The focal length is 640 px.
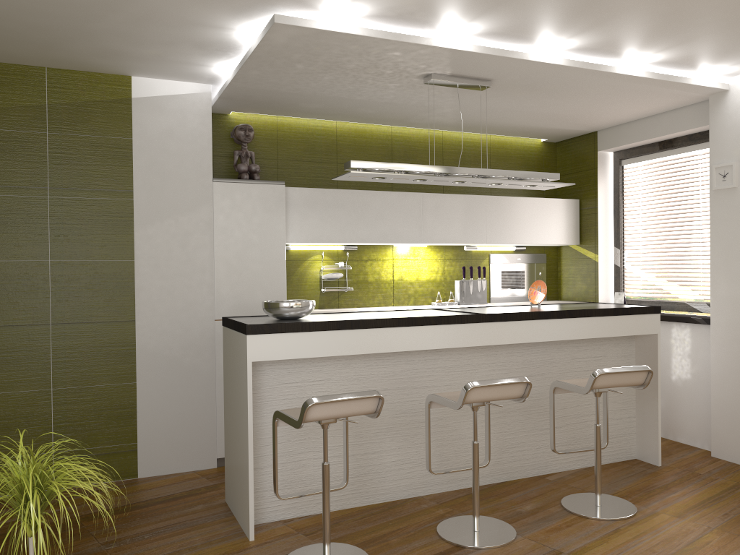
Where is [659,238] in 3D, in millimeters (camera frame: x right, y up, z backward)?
(2500, 334, -5535)

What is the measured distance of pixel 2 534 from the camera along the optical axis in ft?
11.4

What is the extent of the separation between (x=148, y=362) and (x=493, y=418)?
2.38m

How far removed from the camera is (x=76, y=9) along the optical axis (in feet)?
10.7

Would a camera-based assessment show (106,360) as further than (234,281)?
No

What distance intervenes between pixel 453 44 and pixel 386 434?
2327 millimetres

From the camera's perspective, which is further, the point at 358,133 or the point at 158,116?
the point at 358,133

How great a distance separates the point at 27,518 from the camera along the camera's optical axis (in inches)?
79.9

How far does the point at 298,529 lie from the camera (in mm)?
3500

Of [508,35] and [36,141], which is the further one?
[36,141]

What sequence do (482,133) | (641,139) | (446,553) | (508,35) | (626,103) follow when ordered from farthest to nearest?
(482,133), (641,139), (626,103), (508,35), (446,553)

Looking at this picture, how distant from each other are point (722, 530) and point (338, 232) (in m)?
3.22

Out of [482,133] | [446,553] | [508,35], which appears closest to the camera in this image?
[446,553]

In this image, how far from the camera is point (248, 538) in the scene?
3.37 meters

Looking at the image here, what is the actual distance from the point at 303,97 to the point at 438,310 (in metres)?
1.81

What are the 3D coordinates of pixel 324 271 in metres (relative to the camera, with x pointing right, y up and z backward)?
(-0.38, 0.05, -5.44)

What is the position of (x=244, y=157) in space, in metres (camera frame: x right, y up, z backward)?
(-0.98, 0.94, -5.00)

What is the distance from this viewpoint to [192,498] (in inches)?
158

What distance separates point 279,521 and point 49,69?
3194mm

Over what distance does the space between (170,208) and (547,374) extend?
2.85m

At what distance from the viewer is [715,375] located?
4.71 meters

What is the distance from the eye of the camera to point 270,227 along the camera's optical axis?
4.77 meters

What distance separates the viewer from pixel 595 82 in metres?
4.35
